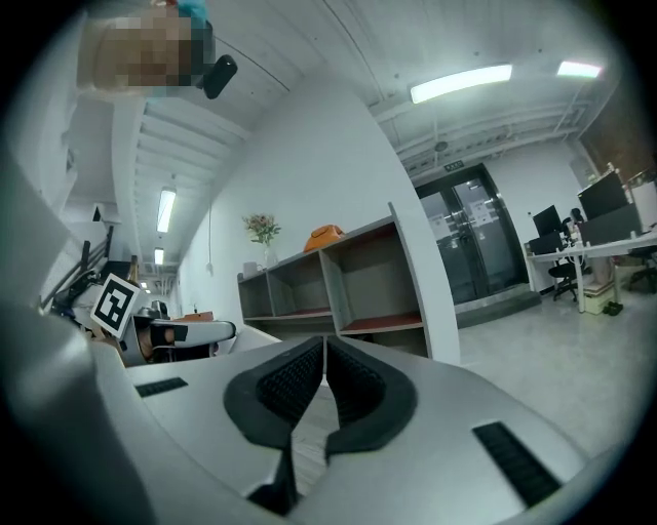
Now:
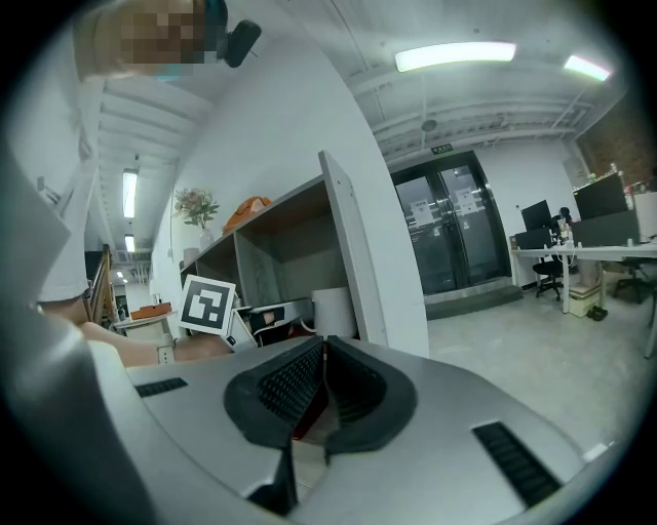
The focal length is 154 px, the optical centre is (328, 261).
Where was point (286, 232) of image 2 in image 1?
[351, 251]
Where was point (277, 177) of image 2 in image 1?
[340, 210]
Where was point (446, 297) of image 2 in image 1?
[467, 307]
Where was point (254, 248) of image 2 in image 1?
[331, 262]
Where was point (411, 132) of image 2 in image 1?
[424, 153]
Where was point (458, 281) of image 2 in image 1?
[478, 291]
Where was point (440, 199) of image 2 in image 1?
[455, 212]
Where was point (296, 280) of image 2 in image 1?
[359, 285]
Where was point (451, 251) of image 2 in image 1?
[469, 262]
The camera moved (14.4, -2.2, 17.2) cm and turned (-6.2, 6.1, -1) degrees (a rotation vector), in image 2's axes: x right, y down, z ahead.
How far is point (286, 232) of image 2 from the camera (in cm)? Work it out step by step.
In image 1: (351, 251)
Lens distortion: small
Without the rotation = (351, 251) rotated by (6.2, -6.1, 1) degrees = (335, 235)
Disparity in x = 335 - 286 = 49 px
Pixels from centre = 335 - 328 = 7 px
Depth = (focal length * move right - pixels from centre * move ahead) / disparity = (154 * 14.4 - 7 * 17.2) / 49 = (2217.6 - 120.4) / 49 = 2097.2 / 49 = 42.8 cm
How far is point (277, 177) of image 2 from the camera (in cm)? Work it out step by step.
In image 1: (340, 210)
Lens distortion: too large to triangulate
Depth ≈ 43.1 cm
